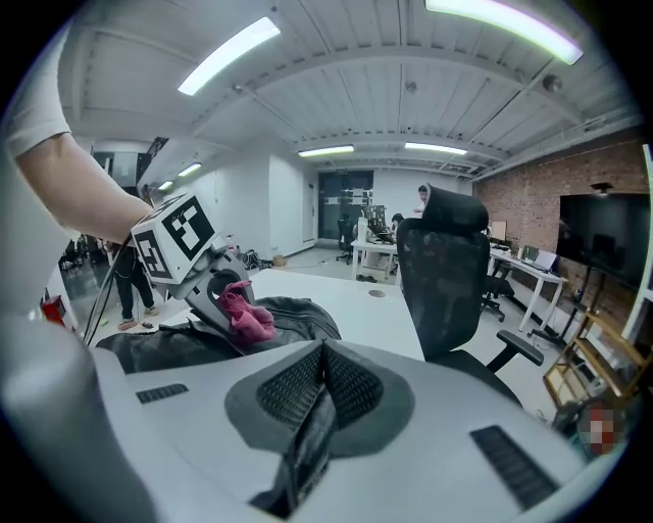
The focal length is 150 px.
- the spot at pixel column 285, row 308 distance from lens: 33 cm.
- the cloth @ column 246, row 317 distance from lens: 18 cm.
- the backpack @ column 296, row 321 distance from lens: 31 cm.
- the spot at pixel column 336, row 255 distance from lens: 420 cm.
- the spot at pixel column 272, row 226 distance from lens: 317 cm.
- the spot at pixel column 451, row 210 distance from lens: 44 cm.
